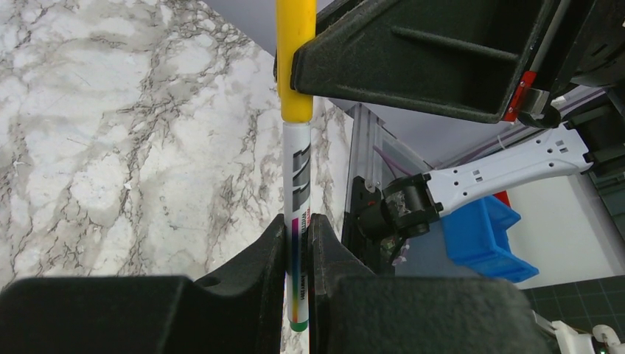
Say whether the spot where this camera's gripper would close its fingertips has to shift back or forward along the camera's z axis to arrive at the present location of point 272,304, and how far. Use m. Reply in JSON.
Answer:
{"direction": "back", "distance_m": 0.065}

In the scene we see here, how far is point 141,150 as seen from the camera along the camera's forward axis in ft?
1.219

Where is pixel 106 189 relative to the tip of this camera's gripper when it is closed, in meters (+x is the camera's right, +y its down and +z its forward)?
(-0.210, -0.009, 0.181)

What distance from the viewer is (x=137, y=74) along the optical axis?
1.343 feet

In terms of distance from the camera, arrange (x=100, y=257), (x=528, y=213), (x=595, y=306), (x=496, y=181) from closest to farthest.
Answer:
1. (x=100, y=257)
2. (x=496, y=181)
3. (x=595, y=306)
4. (x=528, y=213)

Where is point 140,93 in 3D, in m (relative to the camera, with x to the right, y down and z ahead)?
(-0.222, -0.111, 0.402)

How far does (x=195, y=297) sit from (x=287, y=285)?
0.310 feet

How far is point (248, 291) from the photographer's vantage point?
0.061 metres

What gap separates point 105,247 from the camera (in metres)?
0.308

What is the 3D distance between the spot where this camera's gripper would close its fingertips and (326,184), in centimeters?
41.2

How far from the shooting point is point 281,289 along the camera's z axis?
106 millimetres

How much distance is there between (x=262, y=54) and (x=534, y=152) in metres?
0.472

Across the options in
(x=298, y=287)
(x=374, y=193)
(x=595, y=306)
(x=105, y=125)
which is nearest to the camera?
(x=298, y=287)

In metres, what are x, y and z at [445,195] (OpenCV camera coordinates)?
(0.185, 0.021, 0.454)

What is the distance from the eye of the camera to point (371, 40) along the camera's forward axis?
101mm

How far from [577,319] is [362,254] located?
184.9 centimetres

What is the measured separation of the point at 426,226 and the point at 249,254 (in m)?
0.420

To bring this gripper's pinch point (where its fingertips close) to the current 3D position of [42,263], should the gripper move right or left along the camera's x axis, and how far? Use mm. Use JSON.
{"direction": "left", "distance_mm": 229}

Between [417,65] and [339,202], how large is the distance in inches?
17.99

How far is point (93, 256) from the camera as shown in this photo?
0.981 feet

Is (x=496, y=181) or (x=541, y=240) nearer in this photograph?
(x=496, y=181)

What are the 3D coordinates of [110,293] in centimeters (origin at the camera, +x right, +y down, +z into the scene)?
(-2.1, 1.2, 3.3)

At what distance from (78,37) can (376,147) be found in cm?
54.4

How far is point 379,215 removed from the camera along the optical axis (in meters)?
0.523

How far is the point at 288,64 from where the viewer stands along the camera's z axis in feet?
0.323

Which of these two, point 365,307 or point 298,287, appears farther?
point 298,287

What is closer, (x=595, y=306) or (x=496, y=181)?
(x=496, y=181)
